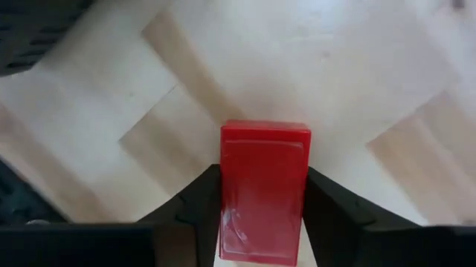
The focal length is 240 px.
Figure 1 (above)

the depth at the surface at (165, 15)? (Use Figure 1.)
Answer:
9.6 centimetres.
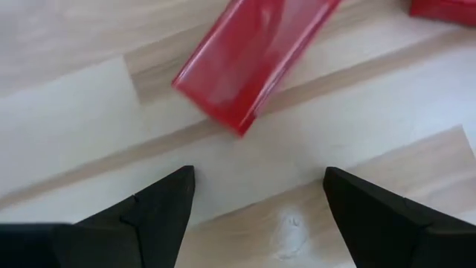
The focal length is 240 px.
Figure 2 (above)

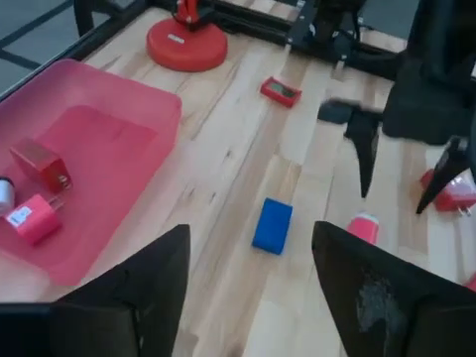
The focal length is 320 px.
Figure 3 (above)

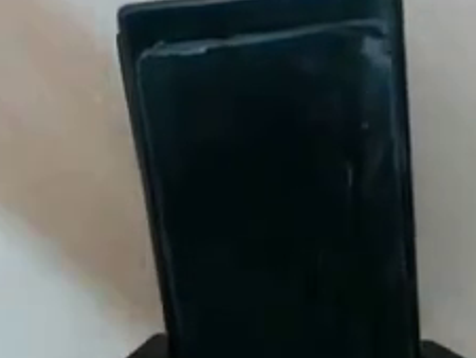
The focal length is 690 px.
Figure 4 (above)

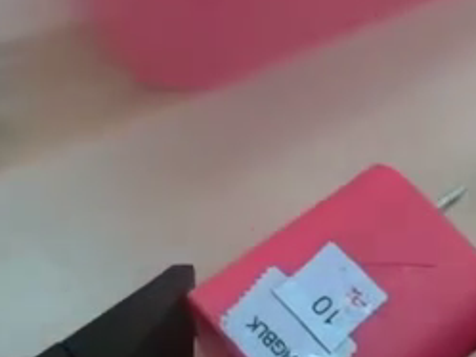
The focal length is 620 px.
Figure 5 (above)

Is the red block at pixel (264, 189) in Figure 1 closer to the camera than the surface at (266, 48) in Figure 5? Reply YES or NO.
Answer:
YES.
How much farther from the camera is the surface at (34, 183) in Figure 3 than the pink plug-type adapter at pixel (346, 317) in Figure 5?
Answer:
29.9 centimetres.
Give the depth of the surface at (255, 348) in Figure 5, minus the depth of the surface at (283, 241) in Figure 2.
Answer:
-2.9 centimetres.
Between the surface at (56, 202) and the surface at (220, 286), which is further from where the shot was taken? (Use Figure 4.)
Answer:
The surface at (56, 202).
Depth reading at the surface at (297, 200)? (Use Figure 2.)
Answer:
11.0 centimetres.
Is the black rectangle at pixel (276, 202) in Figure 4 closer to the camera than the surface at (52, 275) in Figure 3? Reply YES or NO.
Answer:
YES.
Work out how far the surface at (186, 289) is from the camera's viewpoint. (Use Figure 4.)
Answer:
8.4 centimetres.
